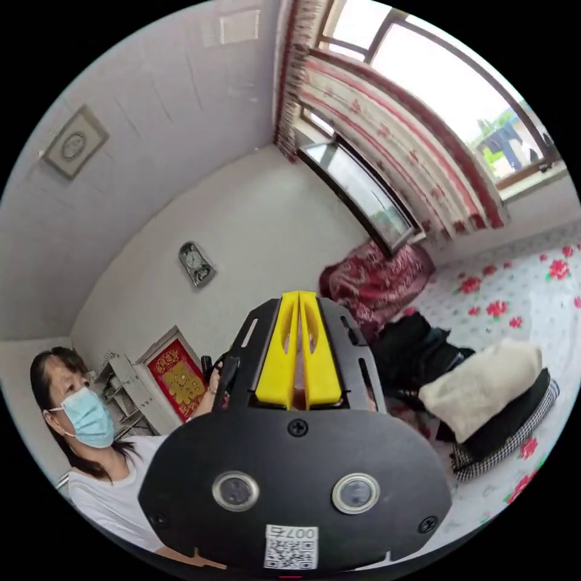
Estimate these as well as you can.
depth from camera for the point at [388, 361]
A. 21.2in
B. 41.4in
A
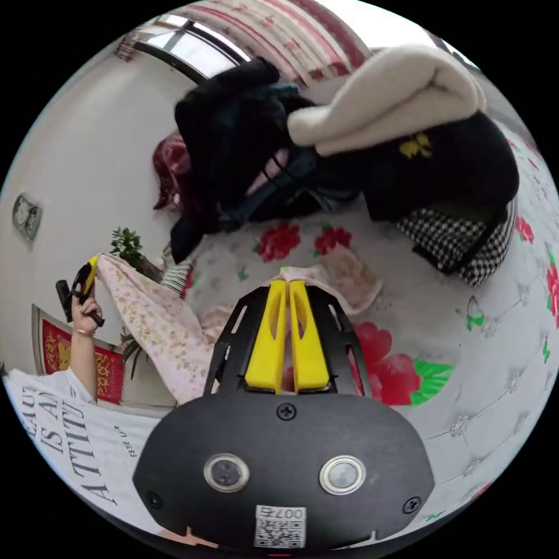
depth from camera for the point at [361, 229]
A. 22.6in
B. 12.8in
B
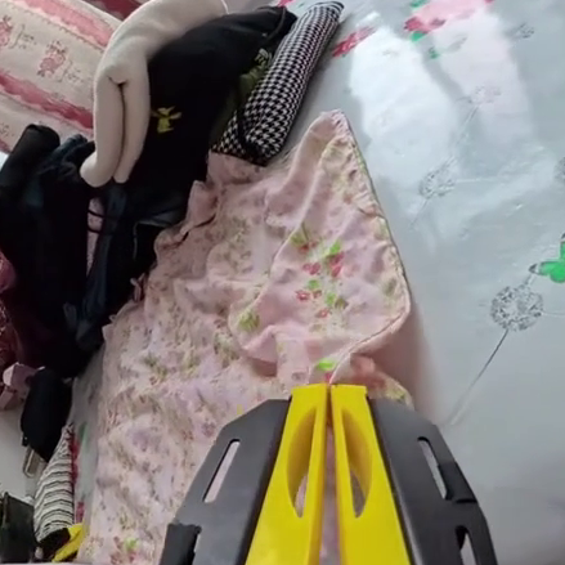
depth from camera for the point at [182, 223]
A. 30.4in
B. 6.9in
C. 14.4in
A
